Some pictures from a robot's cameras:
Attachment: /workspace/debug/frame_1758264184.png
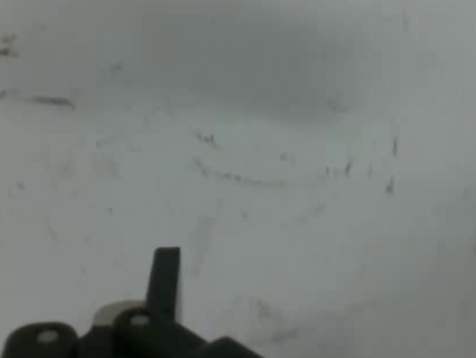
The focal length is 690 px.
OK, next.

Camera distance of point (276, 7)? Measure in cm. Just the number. 27.0
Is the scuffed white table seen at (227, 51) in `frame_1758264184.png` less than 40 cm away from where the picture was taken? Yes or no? Yes.
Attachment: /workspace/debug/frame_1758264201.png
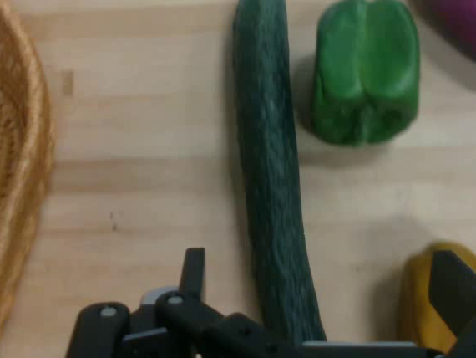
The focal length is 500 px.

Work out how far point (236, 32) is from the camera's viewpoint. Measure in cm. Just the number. 32.8
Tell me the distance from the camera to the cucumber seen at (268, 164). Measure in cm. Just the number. 29.5
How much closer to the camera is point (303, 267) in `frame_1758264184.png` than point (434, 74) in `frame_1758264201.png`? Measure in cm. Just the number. 4.9
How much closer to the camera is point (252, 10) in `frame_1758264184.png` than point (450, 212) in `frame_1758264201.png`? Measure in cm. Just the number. 4.5
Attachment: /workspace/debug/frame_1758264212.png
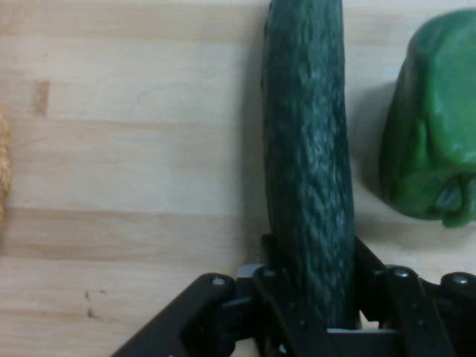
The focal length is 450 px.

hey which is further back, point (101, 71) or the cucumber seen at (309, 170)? point (101, 71)
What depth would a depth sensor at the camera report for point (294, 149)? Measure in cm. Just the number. 16.0
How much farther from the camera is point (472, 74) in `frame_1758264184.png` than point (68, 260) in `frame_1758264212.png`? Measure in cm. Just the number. 6.1
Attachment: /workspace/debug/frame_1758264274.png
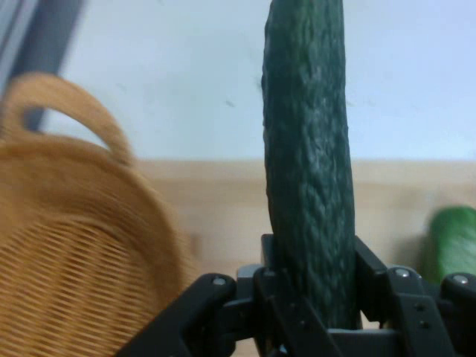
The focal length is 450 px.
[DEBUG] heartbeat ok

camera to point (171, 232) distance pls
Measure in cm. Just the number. 33.1
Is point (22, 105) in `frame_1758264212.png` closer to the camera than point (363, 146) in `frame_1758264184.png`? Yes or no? Yes.
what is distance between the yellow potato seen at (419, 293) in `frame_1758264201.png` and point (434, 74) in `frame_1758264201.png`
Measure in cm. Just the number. 14.9
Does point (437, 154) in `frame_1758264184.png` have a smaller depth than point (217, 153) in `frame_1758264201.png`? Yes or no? Yes.
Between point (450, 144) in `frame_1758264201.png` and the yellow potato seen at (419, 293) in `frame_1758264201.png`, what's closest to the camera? yellow potato seen at (419, 293) in `frame_1758264201.png`
